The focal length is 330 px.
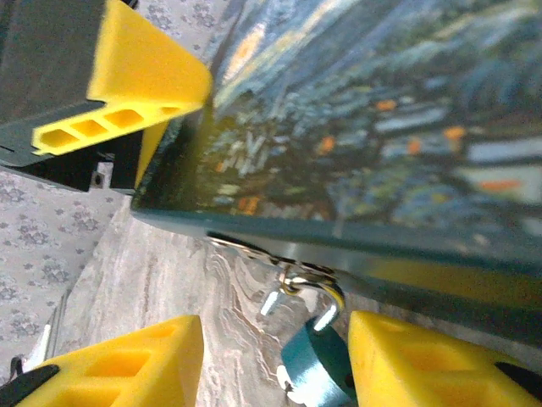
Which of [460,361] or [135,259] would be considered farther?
[135,259]

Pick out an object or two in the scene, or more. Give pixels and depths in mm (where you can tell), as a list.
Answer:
- night-sky painted box [373, 109]
- small blue metallic padlock [314, 367]: 98 mm

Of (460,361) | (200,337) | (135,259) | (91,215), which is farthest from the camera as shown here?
(91,215)

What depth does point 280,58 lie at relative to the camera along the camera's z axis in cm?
8.1

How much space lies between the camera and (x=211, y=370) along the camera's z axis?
0.566 ft

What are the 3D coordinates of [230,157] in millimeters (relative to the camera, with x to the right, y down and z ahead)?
(-10, -11, 80)

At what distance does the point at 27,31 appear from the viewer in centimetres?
10.2

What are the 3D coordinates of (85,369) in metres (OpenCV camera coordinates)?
(-0.037, 0.032, 0.064)

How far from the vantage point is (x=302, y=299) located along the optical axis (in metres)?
0.145

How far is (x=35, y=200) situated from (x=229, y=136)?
64.9cm

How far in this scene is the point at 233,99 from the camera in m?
0.097

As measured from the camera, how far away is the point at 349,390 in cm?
9.5

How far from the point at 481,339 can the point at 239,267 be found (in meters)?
0.132

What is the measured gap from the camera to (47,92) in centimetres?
9.8

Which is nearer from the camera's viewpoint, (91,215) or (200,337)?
(200,337)

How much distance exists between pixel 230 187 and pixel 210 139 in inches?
1.14

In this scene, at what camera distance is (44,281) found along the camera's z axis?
624mm

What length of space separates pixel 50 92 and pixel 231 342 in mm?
135
